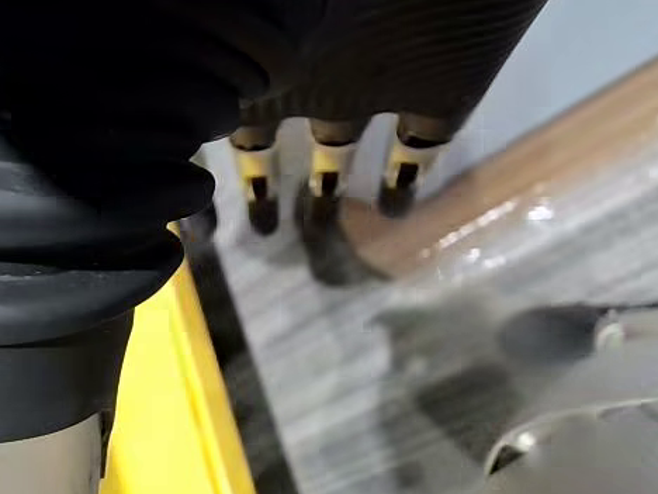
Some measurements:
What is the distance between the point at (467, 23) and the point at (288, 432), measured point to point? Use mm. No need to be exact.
It comes to 638 mm.
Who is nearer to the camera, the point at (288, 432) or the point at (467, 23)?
the point at (467, 23)
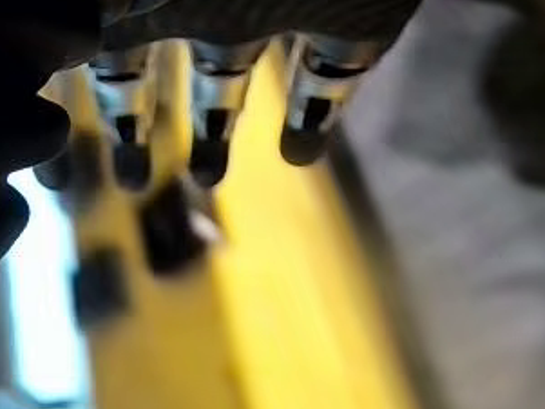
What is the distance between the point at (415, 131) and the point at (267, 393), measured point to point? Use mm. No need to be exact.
It comes to 357 mm.
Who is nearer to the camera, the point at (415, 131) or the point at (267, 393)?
the point at (267, 393)
